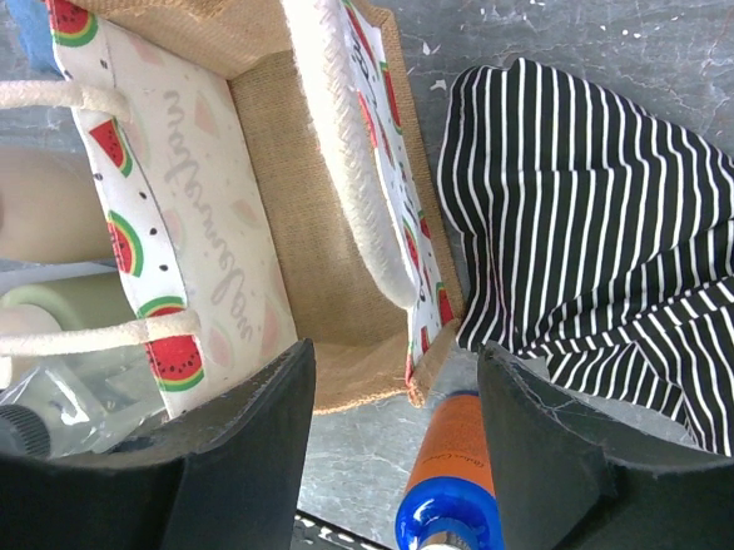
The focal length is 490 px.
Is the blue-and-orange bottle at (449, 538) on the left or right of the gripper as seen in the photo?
right

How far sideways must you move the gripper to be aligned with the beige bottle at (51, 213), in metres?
left: 0.194 m

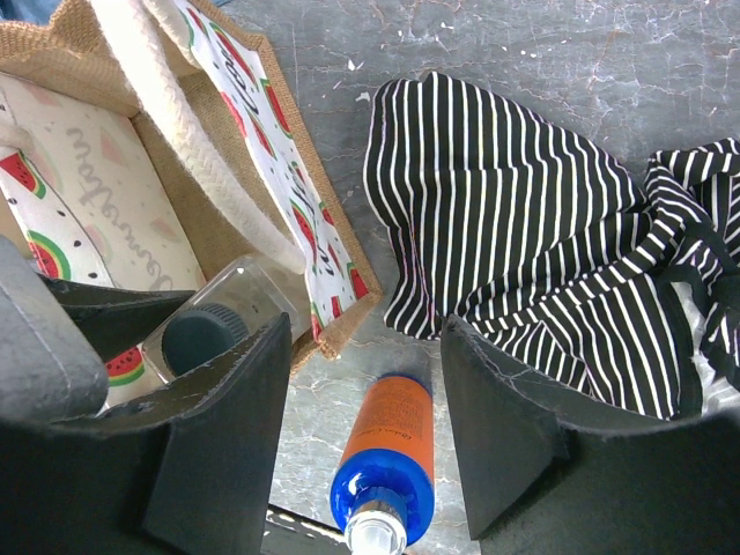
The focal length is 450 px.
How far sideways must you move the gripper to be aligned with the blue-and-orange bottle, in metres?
right: 0.009 m

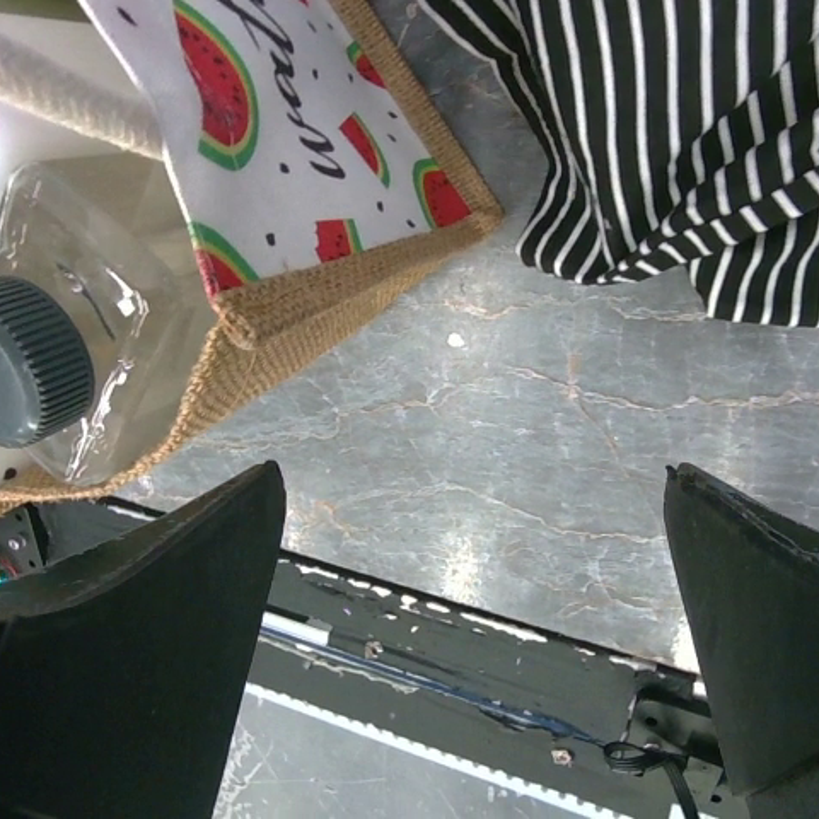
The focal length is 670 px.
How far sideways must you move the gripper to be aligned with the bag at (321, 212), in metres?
left: 0.041 m

